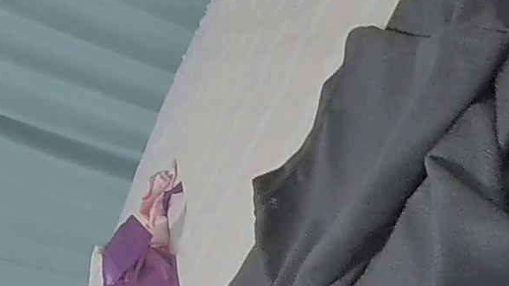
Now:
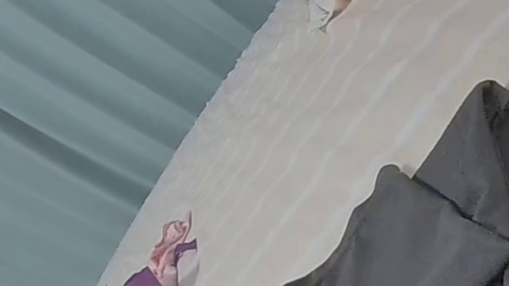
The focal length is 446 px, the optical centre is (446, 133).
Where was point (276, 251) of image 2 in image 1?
[254, 162]
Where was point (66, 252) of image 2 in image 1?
[72, 237]
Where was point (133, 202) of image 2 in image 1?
[126, 176]
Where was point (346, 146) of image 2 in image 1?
[314, 34]
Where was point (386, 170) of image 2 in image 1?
[355, 33]
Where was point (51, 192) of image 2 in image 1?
[46, 179]
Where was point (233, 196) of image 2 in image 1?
[212, 128]
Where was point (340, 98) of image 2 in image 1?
out of view
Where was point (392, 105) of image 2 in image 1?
out of view
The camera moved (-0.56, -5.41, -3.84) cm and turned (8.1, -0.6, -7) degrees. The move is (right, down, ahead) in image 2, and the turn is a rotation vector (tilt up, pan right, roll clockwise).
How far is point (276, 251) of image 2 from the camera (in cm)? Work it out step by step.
Same point in image 1: (254, 162)
Lens distortion: too large to triangulate
Depth by eye ≈ 39.5 cm
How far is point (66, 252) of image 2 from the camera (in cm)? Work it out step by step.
Same point in image 1: (72, 237)
Lens distortion: too large to triangulate
Depth by eye ≈ 152.1 cm
